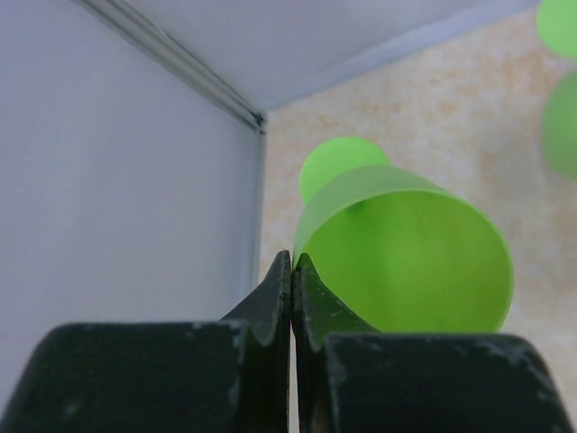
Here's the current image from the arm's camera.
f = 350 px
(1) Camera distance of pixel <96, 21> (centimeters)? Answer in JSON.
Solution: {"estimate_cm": 50.2}
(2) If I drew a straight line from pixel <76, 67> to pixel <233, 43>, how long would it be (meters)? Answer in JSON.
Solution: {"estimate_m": 0.247}
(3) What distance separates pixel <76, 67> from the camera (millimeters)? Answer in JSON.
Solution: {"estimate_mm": 468}
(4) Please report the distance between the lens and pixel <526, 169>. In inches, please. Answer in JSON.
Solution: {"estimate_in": 16.5}
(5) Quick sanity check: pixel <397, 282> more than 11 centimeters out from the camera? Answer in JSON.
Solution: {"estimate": true}
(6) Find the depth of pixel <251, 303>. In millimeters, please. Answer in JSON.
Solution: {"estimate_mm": 92}
